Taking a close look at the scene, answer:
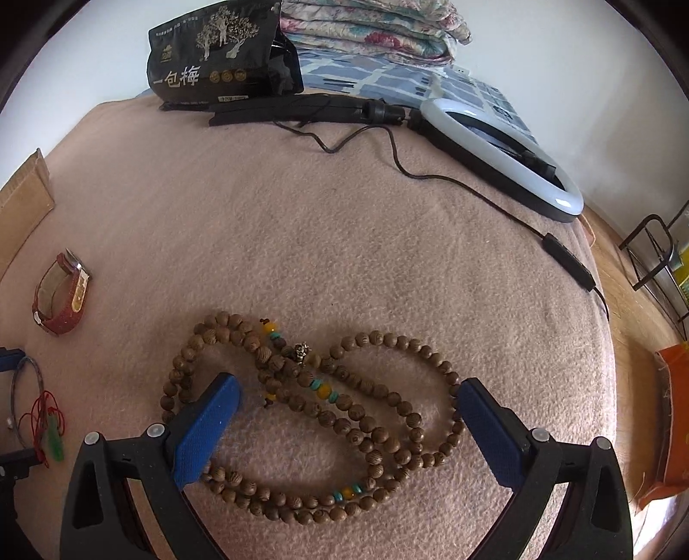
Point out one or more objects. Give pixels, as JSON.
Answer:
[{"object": "wooden bead string", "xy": [327, 414]}]

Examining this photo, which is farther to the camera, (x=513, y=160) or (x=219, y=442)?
(x=513, y=160)

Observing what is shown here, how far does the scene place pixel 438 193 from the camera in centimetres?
19.1

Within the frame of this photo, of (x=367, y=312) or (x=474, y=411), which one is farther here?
(x=367, y=312)

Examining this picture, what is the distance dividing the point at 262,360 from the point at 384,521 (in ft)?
0.29

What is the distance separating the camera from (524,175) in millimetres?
192

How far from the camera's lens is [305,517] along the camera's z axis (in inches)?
3.00

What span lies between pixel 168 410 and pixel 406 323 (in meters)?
0.12

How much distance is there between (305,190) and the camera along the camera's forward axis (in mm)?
171

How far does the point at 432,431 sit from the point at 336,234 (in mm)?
118

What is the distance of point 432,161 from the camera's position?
8.52 inches

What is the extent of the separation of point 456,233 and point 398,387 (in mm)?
116

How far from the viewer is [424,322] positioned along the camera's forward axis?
131 mm

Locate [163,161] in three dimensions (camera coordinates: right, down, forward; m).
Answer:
(-0.172, -0.129, 0.179)

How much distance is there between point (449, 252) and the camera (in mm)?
159

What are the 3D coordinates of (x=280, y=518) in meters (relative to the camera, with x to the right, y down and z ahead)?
(-0.026, 0.087, 0.076)

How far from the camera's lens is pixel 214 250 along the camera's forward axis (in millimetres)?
137

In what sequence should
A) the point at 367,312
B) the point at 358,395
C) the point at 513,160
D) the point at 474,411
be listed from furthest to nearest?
the point at 513,160, the point at 367,312, the point at 358,395, the point at 474,411
